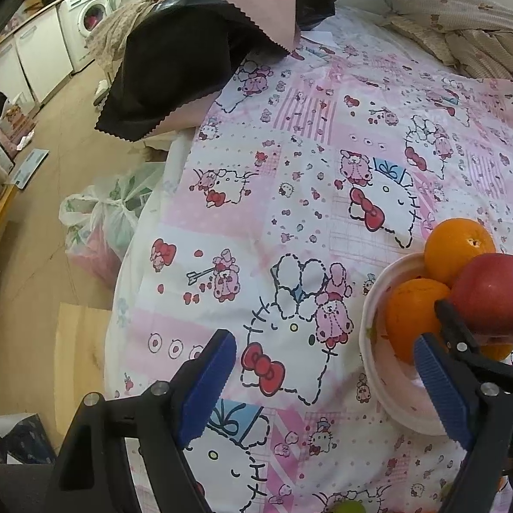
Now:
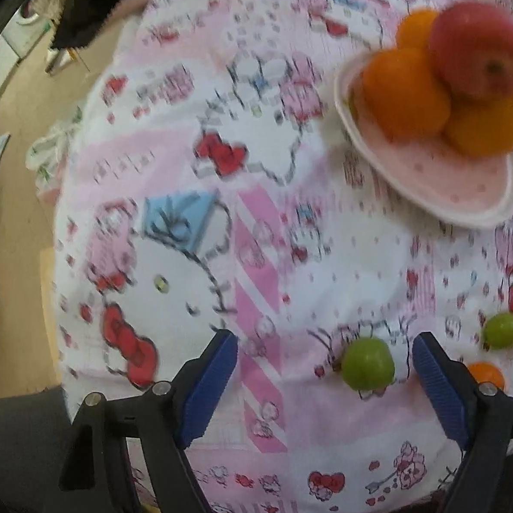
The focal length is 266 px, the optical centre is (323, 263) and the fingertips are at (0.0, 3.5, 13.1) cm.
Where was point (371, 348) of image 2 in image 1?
[352, 510]
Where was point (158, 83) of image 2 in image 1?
[206, 269]
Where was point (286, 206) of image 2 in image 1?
[310, 420]
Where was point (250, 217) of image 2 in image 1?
[284, 428]
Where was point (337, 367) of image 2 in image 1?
out of view
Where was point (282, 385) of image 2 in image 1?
out of view
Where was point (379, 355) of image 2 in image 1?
out of view
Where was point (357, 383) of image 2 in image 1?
out of view
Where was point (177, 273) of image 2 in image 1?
[226, 452]
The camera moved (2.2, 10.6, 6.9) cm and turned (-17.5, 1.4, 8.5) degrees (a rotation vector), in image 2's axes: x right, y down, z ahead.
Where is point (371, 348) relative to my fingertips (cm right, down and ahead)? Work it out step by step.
Match in image 1: (352, 510)
Lens distortion: too large to triangulate
Depth ≈ 14.7 cm
Right of the camera ≈ 2.7 cm
Down from the camera ≈ 4.9 cm
Offset = (right, down, depth) - fingertips = (2.7, 4.9, 14.7) - (0.0, 3.5, 13.1) = (2.7, 1.4, 1.6) cm
Between the fingers? no
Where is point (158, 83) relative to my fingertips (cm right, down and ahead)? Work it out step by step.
Match in image 1: (206, 269)
Lens distortion: too large to triangulate
Depth ≈ 15.6 cm
Right of the camera ≈ -14.3 cm
Down from the camera ≈ -15.6 cm
Offset = (right, down, depth) - fingertips = (-14.3, -15.6, 15.6) - (0.0, 3.5, 13.1) = (-14.3, -19.1, 2.5) cm
Between the fingers? no
